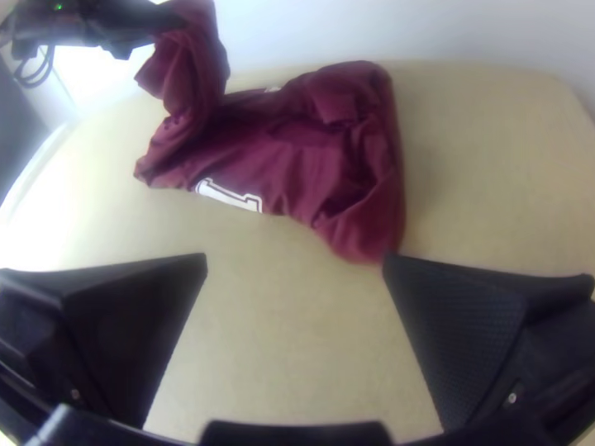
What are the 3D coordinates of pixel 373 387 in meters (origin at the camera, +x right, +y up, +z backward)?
(0.051, -0.116, -0.168)

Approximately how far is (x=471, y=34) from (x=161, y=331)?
62.1 cm

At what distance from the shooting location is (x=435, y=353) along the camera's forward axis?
7.4 centimetres

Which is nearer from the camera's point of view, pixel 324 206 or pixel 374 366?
pixel 374 366

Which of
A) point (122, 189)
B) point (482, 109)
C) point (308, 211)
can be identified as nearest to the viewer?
point (308, 211)

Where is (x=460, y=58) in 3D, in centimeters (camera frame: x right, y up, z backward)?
(33.4, 32.2, -43.2)

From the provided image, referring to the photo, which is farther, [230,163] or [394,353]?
[230,163]

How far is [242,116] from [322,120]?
122mm

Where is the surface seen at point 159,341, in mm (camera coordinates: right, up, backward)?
(-42, -37, -74)

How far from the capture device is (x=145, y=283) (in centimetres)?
6.9

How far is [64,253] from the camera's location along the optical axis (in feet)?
1.077

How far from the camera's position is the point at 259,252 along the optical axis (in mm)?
251

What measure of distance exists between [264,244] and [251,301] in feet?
0.181

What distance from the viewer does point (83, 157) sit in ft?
1.609

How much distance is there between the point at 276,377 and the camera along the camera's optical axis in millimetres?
188

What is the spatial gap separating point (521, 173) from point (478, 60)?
37.1cm

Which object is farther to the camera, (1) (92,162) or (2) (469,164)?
(1) (92,162)

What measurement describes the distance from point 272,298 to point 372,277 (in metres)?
0.081

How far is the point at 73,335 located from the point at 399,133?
0.318 m

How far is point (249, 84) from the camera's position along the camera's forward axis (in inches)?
17.25

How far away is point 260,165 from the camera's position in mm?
285

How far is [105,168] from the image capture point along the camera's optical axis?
16.73 inches

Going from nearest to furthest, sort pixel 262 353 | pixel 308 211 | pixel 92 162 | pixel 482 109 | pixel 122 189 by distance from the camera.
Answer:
pixel 262 353
pixel 308 211
pixel 482 109
pixel 122 189
pixel 92 162
